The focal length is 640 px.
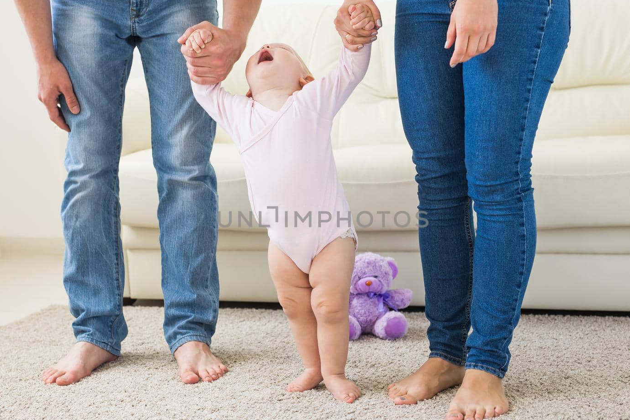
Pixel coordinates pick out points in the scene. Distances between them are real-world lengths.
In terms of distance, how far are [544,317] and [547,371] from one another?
0.44m

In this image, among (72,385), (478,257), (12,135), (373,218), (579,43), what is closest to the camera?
(478,257)

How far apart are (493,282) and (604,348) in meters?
0.55

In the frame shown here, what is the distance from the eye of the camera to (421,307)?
1.86 metres

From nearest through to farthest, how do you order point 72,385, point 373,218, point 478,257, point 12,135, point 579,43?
point 478,257 → point 72,385 → point 373,218 → point 579,43 → point 12,135

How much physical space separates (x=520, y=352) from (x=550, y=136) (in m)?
0.96

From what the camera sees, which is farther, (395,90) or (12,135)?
(12,135)

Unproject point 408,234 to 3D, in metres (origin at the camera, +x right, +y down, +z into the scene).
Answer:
(0.26, 0.07, 1.77)

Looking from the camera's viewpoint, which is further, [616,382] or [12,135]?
[12,135]

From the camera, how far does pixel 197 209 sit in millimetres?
1381

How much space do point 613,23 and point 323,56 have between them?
101 cm

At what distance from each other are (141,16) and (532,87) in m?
0.81

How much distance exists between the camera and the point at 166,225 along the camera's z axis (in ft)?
4.59

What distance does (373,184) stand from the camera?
5.66 feet

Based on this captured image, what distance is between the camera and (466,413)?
1056 millimetres

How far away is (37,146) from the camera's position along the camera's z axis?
9.25ft

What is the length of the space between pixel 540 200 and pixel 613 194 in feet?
0.59

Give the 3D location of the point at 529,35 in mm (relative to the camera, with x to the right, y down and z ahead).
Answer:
(332, -270, 990)

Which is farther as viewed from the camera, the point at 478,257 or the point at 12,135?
the point at 12,135

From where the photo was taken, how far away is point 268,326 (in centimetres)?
169

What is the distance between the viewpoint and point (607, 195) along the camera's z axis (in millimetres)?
1622

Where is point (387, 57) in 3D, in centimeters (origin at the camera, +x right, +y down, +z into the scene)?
(26, -55, 233)

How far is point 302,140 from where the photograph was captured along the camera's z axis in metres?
1.16
